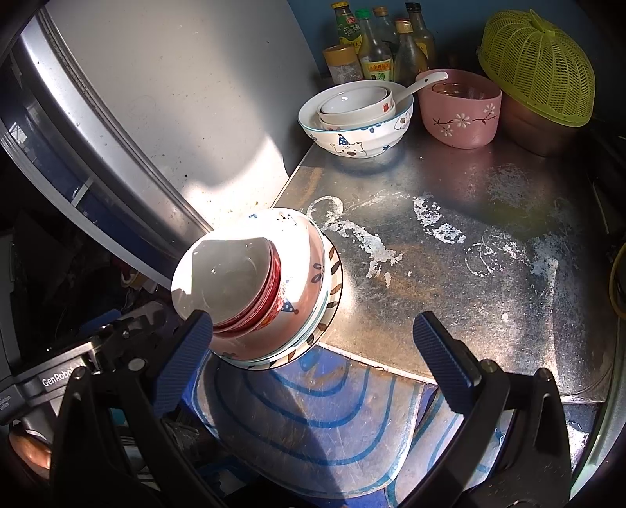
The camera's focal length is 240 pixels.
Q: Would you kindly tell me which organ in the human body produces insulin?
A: The pancreas
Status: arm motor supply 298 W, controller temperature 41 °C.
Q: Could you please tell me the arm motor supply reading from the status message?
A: 298 W
Q: i need the depth for the spot seen at <356, 142>
A: 314 millimeters
Q: Find the depth of the pink flowered bowl seen at <462, 109>.
A: 253 millimeters
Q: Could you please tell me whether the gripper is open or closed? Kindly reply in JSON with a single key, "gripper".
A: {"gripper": "open"}
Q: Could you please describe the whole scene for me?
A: A gripper with dark jaws reaches towards a worn, shiny counter where bowls and plates are stacked in bright light. Further back are more bowls, a pink container with a floral pattern, a yellow-green basket-like cover and several bottles against a blue wall. A blue patterned surface lies between the jaws in the foreground.
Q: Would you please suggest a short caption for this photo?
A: Stacked dishes on a worn kitchen counter
